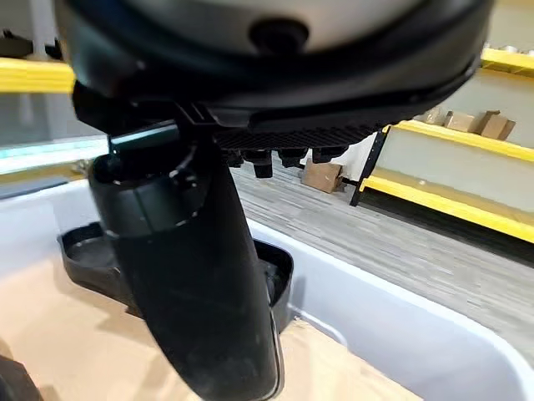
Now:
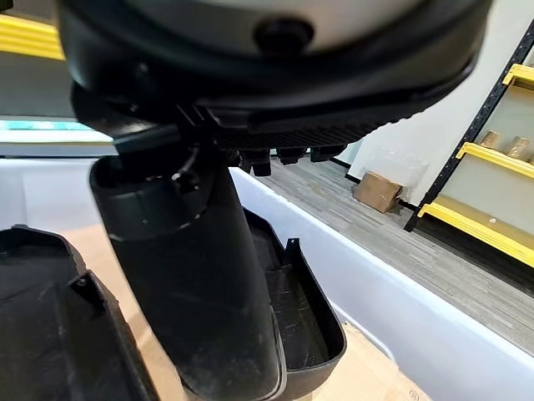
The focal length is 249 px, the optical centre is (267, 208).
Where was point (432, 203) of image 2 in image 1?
[370, 176]
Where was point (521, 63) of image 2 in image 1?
hidden
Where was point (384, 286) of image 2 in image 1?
[322, 275]
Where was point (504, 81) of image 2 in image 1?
hidden
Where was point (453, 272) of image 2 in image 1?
[397, 235]
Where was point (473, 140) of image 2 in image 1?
hidden
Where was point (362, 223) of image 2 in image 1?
[312, 206]
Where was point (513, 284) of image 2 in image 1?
[447, 235]
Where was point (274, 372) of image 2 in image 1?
on the gripper
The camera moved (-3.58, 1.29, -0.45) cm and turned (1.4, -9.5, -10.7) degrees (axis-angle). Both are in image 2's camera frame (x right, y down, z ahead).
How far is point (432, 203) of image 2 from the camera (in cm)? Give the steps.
Same point in image 1: (370, 176)
Lens distortion: small
With the camera's turn undone = (370, 176) rotated by (-1.4, 9.5, 10.7) degrees = (426, 205)
Parallax in x = 426 - 432 = -6 px, too small to triangulate
Depth ≈ 140.1 cm
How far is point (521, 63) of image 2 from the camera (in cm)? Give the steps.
Same point in image 1: hidden, so can't triangulate
Depth ≈ 104.0 cm
